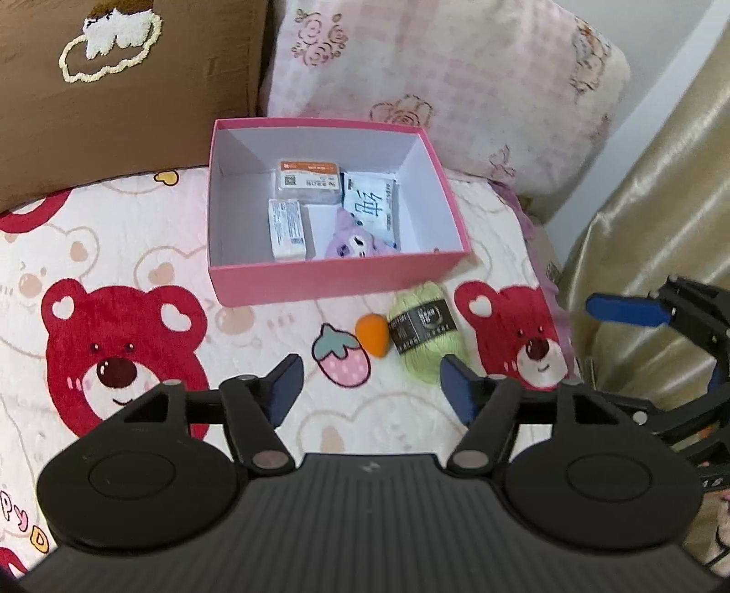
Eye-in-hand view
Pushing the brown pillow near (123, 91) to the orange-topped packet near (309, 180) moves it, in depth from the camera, farther
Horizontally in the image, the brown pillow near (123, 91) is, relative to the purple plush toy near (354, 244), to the left.
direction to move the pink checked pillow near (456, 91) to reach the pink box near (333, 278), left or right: left
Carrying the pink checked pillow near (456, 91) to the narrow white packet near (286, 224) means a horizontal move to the left in the frame.
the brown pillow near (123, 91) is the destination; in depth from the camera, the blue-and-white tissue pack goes closer
